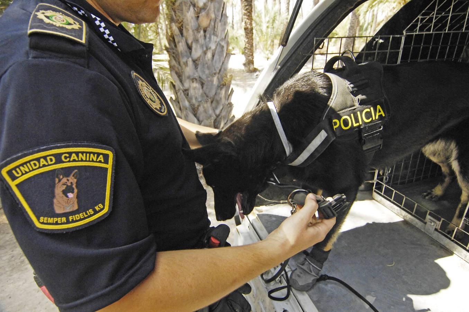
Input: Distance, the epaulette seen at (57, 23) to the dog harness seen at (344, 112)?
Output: 613 mm
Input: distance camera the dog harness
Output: 775 mm
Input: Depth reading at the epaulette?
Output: 392 mm
